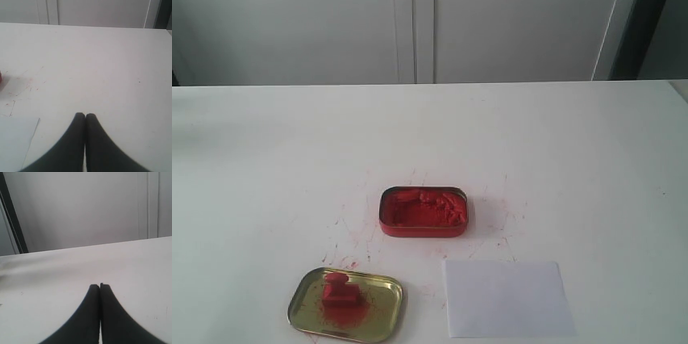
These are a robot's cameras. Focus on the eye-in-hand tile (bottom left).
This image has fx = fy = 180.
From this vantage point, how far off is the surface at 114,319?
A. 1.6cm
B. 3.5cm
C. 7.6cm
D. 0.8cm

C

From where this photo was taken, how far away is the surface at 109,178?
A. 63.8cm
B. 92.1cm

B

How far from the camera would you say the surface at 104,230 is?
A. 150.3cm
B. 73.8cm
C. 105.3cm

C

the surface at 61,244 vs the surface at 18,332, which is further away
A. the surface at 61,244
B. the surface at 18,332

A

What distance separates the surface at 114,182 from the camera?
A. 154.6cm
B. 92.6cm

B

